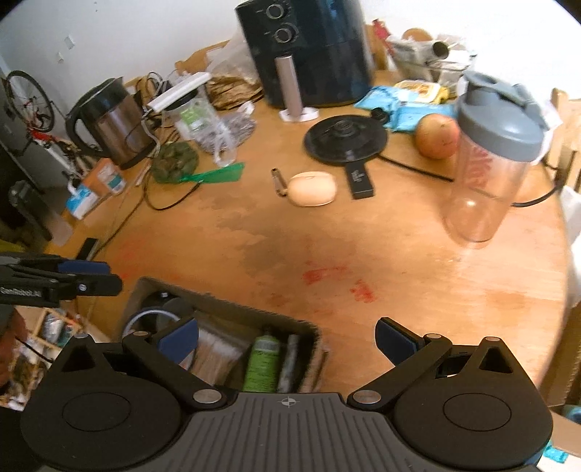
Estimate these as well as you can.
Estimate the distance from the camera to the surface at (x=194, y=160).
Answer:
0.521 meters
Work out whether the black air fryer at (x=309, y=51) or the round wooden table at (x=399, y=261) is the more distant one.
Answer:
the black air fryer
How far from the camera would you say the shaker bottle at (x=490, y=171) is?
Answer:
0.196 meters
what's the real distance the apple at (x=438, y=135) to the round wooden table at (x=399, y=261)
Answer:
0.213 meters
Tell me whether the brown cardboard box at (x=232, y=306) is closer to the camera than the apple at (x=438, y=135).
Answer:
yes
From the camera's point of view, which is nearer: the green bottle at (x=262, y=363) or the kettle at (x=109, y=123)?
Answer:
the green bottle
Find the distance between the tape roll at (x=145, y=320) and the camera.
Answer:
0.269 meters
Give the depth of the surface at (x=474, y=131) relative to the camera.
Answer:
0.177 meters
